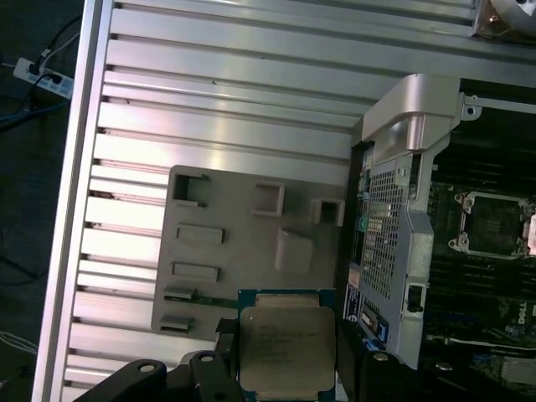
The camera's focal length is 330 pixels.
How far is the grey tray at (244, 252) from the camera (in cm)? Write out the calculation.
Real size: about 21.3 cm
Edges: (160, 247), (334, 268)
Size in pixels = sqrt((334 - 160)^2 + (268 - 247)^2) = 175 px
Distance = focal length * real size / size in pixels = 330 * 21.3 / 175 = 40.2 cm
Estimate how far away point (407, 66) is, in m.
0.412
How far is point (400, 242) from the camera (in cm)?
26.1
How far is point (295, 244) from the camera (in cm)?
26.7
